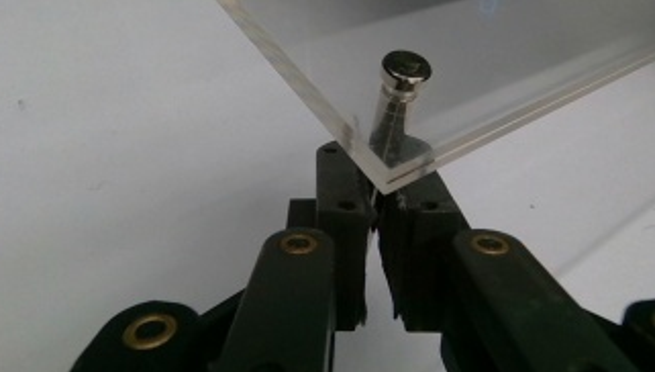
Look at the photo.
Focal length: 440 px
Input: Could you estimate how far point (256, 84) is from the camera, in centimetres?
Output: 15.1 centimetres
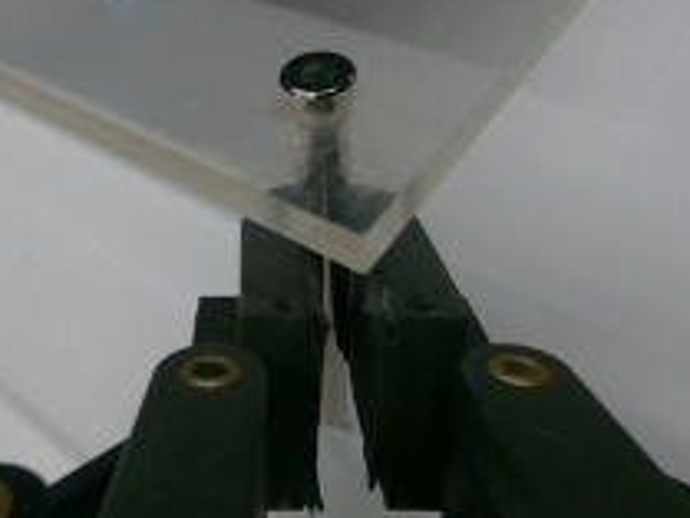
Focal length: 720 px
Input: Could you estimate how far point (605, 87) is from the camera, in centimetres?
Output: 15.7 centimetres
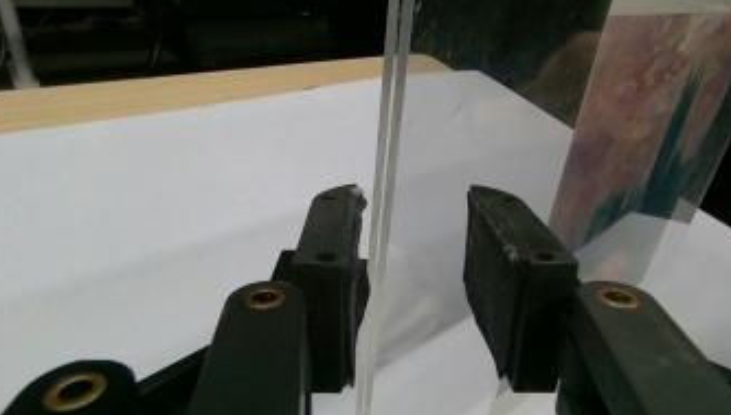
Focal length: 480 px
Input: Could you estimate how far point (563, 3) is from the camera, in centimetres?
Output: 11.6 centimetres
